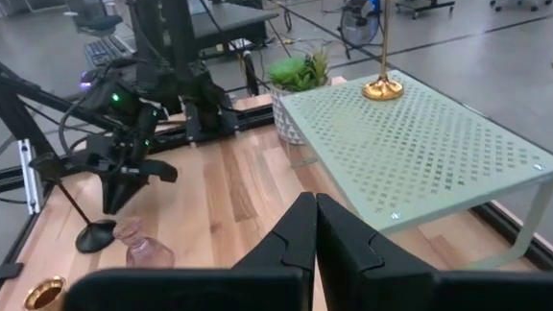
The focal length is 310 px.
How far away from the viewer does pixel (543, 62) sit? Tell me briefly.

About 2.59 m.

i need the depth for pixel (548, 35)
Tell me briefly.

I'd say 3.06 m.

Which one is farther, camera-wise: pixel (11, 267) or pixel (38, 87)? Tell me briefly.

Pixel (38, 87), it's more distant.

